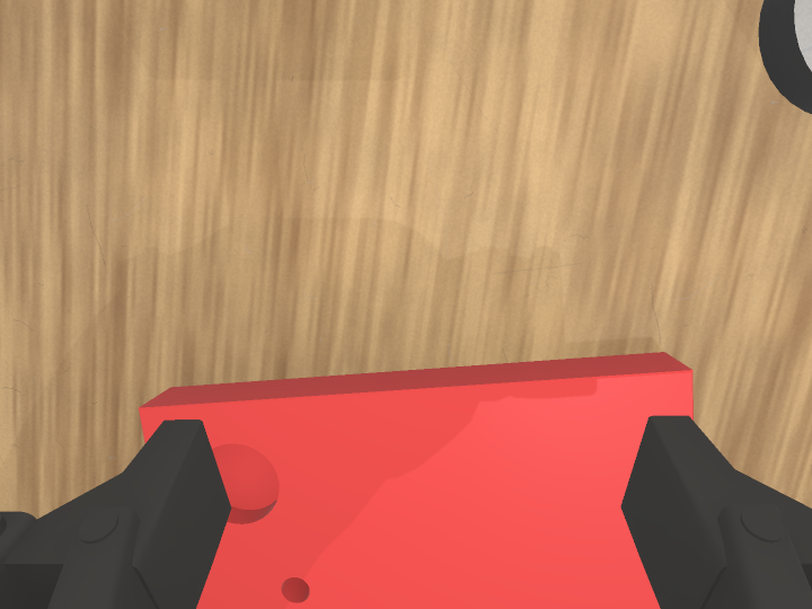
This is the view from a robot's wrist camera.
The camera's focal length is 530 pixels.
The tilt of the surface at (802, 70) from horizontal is 89 deg.
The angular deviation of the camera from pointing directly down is 11 deg.
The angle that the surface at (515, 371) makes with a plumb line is 0 deg.
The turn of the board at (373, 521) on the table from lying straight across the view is 6 deg.
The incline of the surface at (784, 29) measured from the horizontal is 90 deg.
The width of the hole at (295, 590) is 9 mm.
